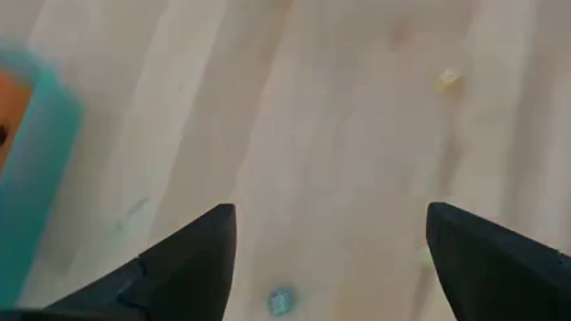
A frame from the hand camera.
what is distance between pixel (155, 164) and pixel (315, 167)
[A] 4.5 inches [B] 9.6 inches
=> [A] 4.5 inches
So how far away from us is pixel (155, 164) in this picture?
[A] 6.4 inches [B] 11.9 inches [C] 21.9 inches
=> [B] 11.9 inches
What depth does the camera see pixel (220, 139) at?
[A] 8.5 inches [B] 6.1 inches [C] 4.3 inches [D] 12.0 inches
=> [D] 12.0 inches
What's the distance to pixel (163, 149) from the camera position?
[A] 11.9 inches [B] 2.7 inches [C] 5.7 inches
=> [A] 11.9 inches
